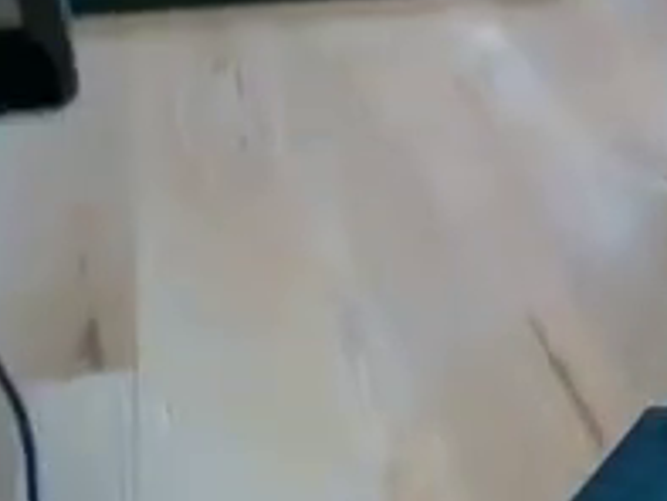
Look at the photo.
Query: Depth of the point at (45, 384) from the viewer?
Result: 25.0 centimetres from the camera.
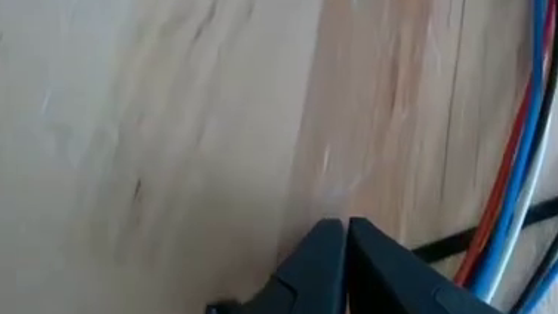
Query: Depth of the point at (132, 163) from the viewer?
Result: 10.2 centimetres from the camera.
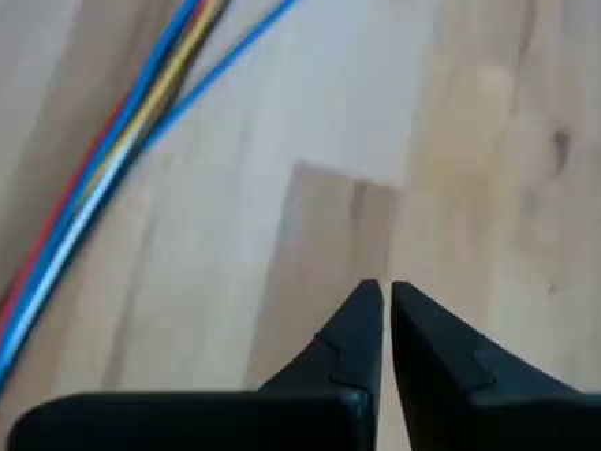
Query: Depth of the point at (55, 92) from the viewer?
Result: 16.0 centimetres from the camera.
